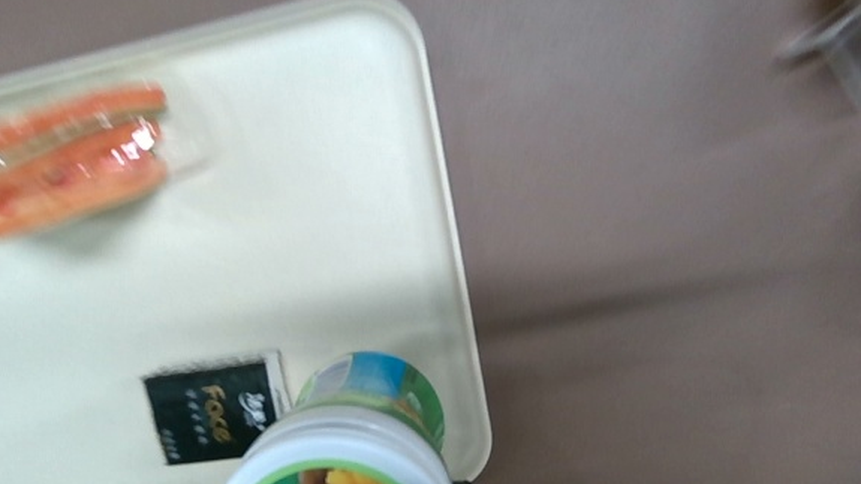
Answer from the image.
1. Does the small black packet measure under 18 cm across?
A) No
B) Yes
B)
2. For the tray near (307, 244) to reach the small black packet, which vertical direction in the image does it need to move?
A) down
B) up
A)
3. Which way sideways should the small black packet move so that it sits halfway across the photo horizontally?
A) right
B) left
A)
